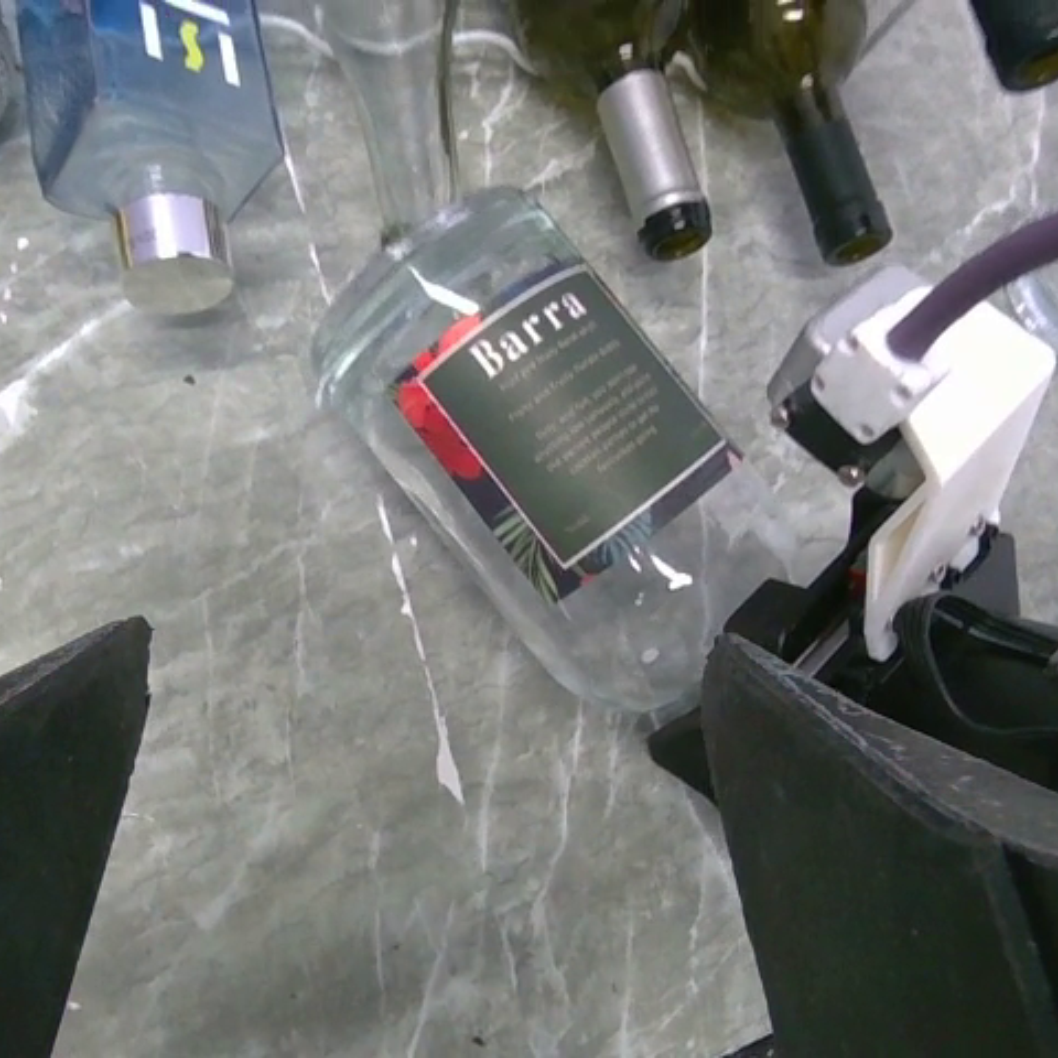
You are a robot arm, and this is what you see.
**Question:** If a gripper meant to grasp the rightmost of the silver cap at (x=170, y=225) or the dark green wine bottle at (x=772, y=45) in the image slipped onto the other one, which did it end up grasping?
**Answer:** The silver cap

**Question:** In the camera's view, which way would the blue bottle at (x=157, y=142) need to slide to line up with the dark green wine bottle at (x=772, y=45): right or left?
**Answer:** Right

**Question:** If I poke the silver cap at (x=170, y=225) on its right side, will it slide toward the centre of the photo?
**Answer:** No

